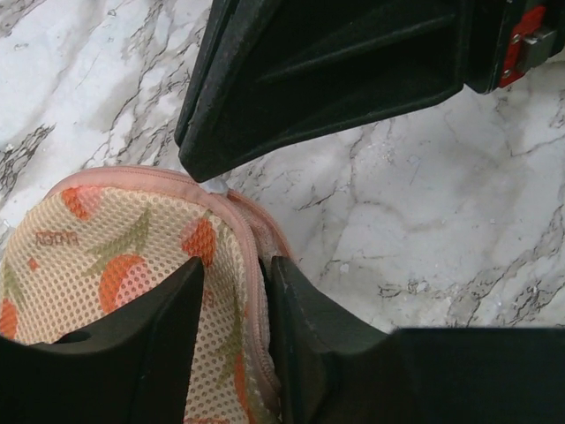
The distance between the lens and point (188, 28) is 11.3 inches.
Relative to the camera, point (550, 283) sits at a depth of 9.0 inches.
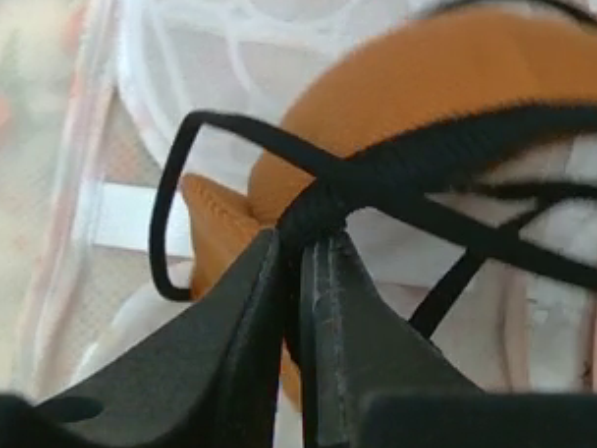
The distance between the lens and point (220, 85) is 12.3 inches.
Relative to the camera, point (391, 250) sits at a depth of 11.9 inches.
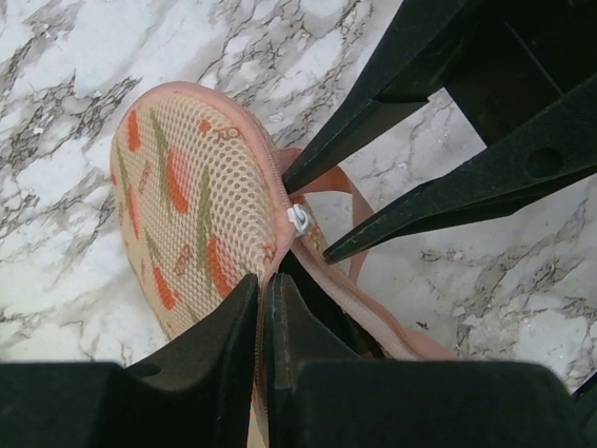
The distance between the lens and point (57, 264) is 13.1 inches.
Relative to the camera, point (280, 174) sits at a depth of 6.6 inches.
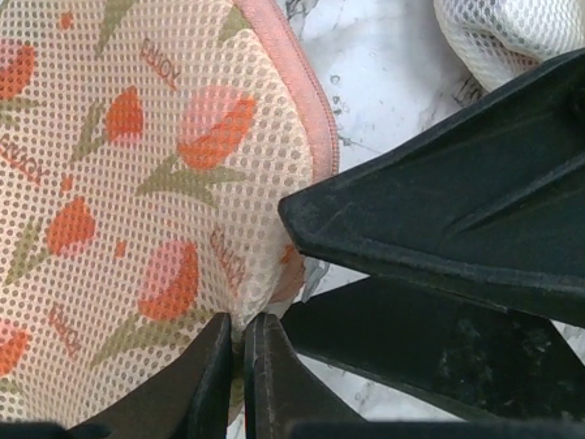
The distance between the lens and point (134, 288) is 6.8 inches.
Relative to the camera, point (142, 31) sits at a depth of 6.8 inches.
